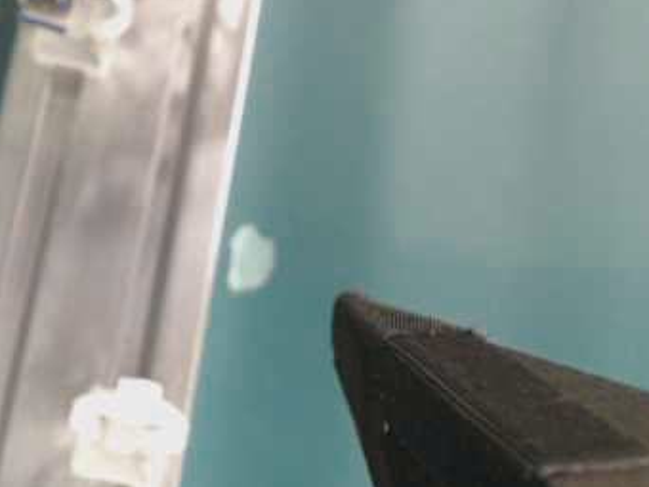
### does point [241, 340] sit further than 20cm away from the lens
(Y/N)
Y

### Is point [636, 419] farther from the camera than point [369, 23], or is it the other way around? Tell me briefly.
Point [369, 23], I'd say.

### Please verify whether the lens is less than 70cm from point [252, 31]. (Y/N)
Y

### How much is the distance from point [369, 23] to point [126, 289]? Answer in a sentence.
It comes to 11.7cm.

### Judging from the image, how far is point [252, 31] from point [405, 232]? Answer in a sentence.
I'd say 6.9cm.

